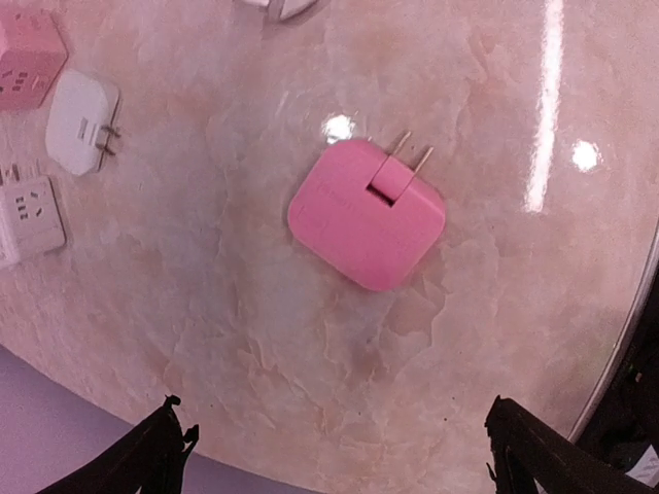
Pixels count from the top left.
In camera coordinates, the pink plug at (367,213) has a depth of 16 cm.
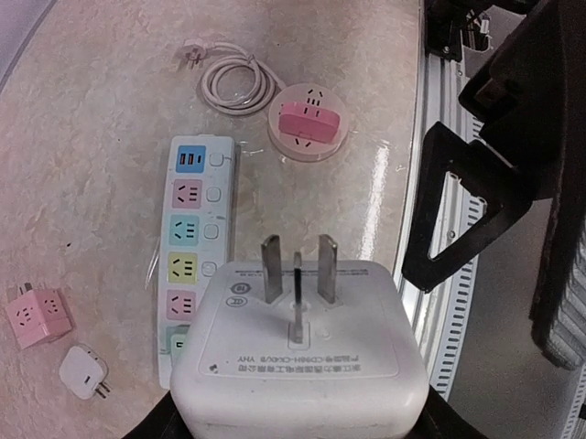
In camera coordinates, the strip at (197,247) has a depth of 34 cm.
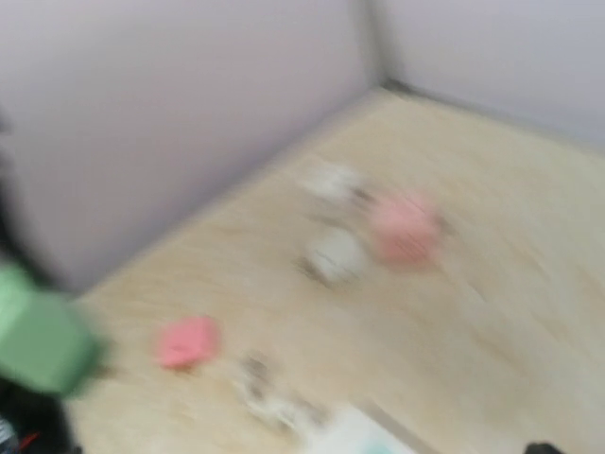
In camera coordinates, the plug at (38,336) has a depth of 14 cm.
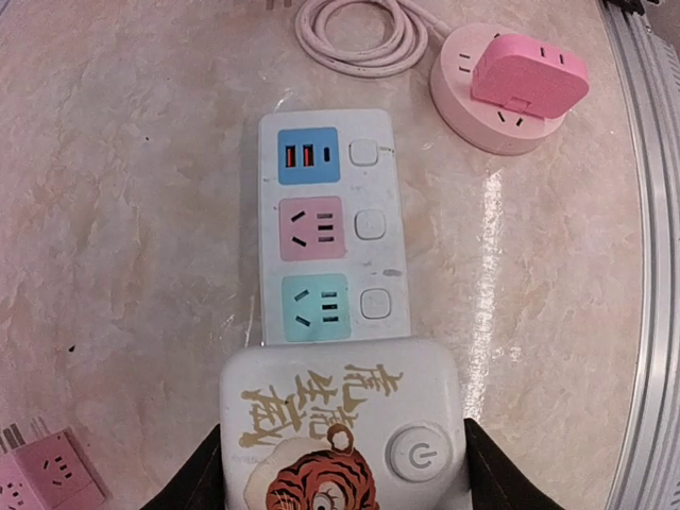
In camera coordinates, the round pink socket at (469,100) has a depth of 22 cm.
